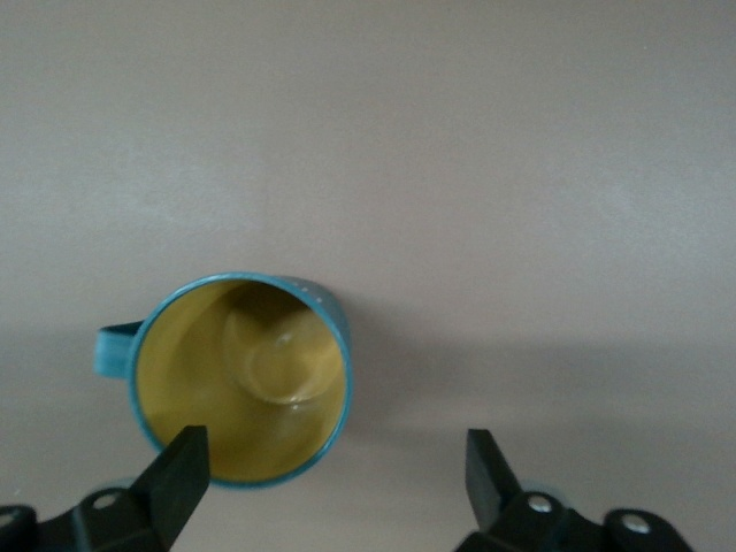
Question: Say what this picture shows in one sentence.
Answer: A blue mug with a yellow inside sits on a plain light surface, with two black gripper fingers at the bottom of the view.

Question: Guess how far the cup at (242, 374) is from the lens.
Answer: 26.1 cm

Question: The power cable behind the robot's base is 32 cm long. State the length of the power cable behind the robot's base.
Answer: The power cable is 32 cm long.

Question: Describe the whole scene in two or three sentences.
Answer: A mug that is blue outside and yellow inside is on a plain greyish surface, its handle pointing left. Two black gripper fingers reach in from the bottom edge, and the left one overlaps the mug's rim in the view. Soft shadows fall across the surface to the right of the mug.

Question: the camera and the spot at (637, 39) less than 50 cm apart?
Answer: Yes

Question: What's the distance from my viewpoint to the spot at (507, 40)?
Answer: 25.5 cm

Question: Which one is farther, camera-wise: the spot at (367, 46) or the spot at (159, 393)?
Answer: The spot at (367, 46)

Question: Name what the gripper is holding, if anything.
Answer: Nothing; its fingers are open.

